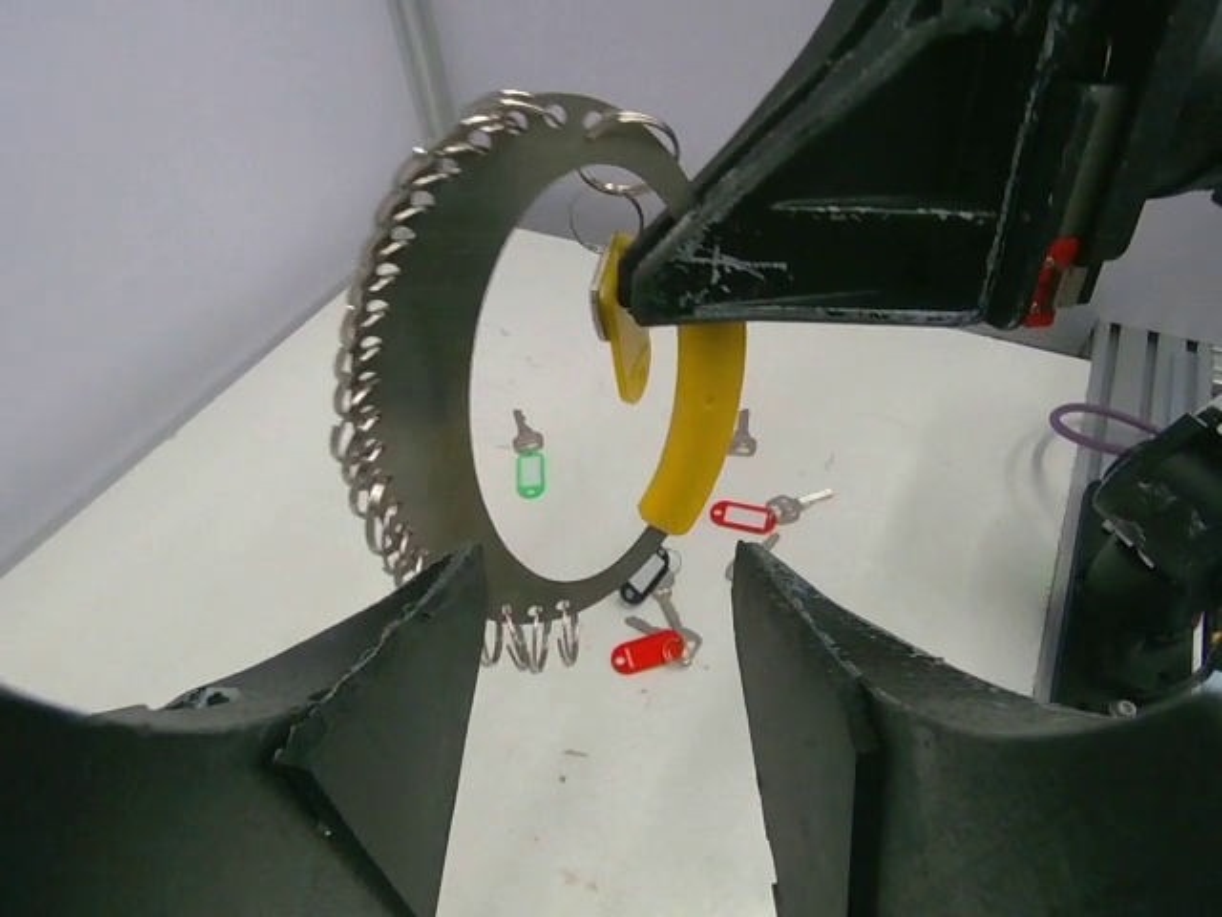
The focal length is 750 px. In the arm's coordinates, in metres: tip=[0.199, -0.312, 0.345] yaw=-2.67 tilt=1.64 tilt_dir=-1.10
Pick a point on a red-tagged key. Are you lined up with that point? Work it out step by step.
Red-tagged key: pixel (642, 654)
Going straight down, the gripper lands: below the picture
Offset right in the picture ~ -0.006 m
Offset up in the picture ~ 0.157 m
Picture right, in the arm's axes = (cos(yaw), sin(yaw)) = (cos(-2.67), sin(-2.67)) = (-0.891, -0.454)
Picture up, in the arm's axes = (-sin(yaw), cos(yaw)) = (0.454, -0.891)
Move = offset right * picture right + offset up * picture up = -0.006 * (-0.891, -0.454) + 0.157 * (0.454, -0.891) = (0.077, -0.137) m
New position = tip + move = (0.199, -0.312) + (0.077, -0.137) = (0.276, -0.449) m
Distance to move = sqrt(0.077**2 + (-0.137)**2) = 0.157 m
Lined up (within 0.02 m)? 0.157 >= 0.02, so no
